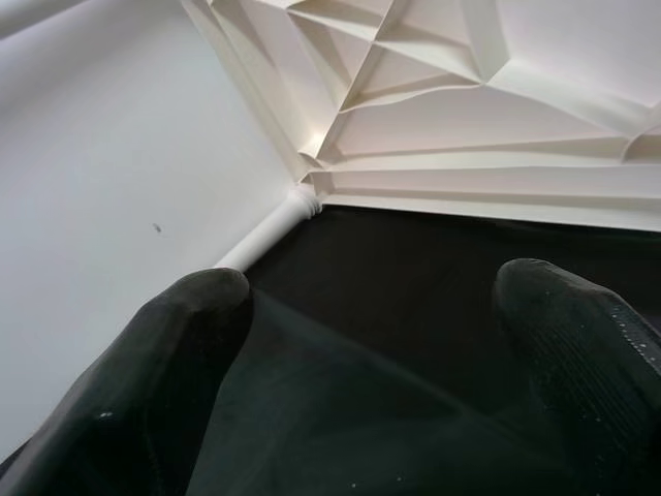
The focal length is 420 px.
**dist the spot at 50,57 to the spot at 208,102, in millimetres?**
166

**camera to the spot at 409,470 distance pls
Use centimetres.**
28.8

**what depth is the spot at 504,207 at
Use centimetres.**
35.9

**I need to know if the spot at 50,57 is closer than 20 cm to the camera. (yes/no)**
No

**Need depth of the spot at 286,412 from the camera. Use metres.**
0.394

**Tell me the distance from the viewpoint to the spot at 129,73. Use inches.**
18.6

